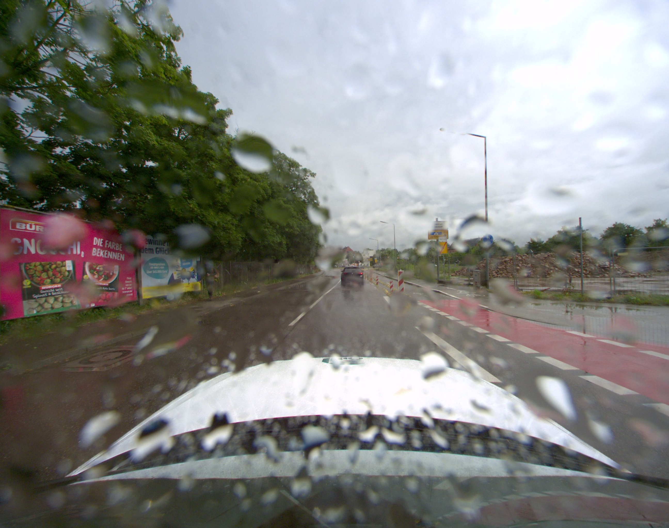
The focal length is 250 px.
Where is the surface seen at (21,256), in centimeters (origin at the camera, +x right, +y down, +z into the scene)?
(-775, -14, 611)

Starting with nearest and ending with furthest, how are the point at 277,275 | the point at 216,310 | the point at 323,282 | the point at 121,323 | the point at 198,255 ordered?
the point at 121,323, the point at 216,310, the point at 198,255, the point at 323,282, the point at 277,275

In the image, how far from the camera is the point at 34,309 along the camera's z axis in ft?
20.6

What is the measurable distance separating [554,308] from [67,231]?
50.1 ft

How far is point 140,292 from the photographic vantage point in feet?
30.9

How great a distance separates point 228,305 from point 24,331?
5.48 meters

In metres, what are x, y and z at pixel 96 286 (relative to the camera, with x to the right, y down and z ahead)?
(-7.61, 0.74, 7.87)

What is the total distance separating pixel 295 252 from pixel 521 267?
2247cm

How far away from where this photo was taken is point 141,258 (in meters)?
9.65

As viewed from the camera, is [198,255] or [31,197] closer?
[31,197]

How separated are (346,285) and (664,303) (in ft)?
48.4

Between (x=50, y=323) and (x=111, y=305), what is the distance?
1.83 meters

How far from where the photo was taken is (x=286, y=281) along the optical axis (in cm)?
2672

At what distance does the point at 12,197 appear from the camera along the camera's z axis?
7.60 meters

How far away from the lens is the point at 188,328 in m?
12.0

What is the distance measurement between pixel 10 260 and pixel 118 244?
288 centimetres

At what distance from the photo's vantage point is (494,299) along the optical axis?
10870 millimetres

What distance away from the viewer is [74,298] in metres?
7.23

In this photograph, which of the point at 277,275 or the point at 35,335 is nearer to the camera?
the point at 35,335

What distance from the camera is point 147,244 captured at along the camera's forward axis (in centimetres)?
1002

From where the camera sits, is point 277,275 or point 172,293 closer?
point 172,293

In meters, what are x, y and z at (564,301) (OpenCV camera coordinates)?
(9.01, 1.55, 10.01)

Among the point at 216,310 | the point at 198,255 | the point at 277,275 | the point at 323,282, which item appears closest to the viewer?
the point at 216,310
